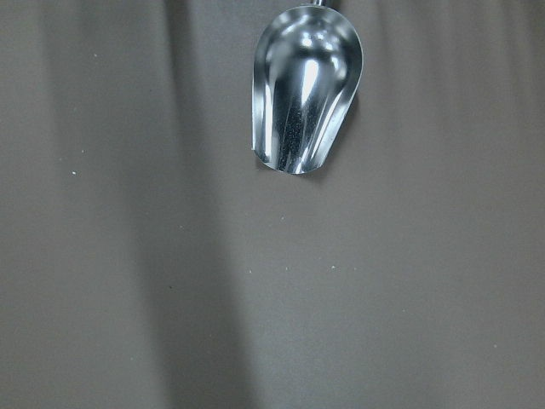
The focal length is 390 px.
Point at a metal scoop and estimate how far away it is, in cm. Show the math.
Pixel: (305, 90)
Edge pixels: (252, 84), (357, 89)
Size in pixels = √((357 - 252)² + (89 - 84)²) = 105 px
True size ≈ 9.6 cm
Distance from the camera = focal length × true size / size in pixels = 390 × 9.6 / 105 = 35.7 cm
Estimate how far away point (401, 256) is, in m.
0.39
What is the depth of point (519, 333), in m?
0.39
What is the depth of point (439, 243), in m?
0.39
